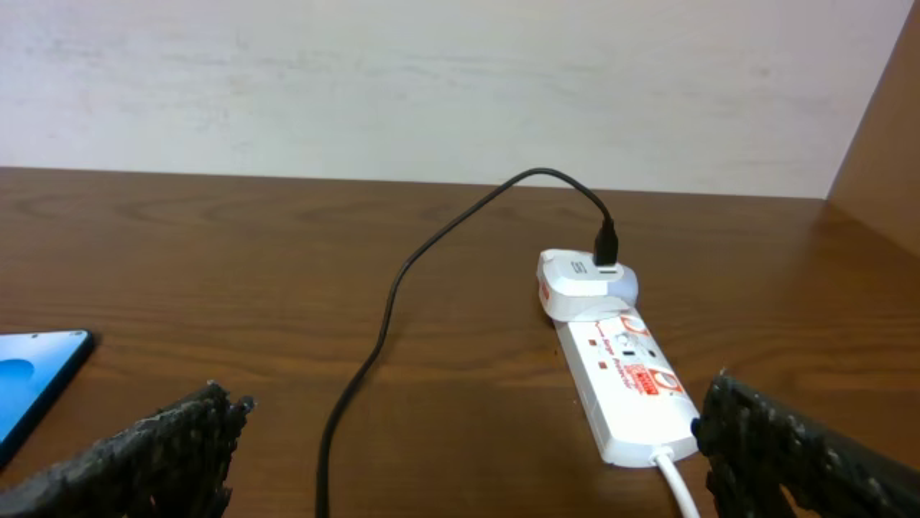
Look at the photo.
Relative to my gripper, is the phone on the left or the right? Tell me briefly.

Easy: left.

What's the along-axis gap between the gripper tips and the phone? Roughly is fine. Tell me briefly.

About 0.18 metres along the axis.

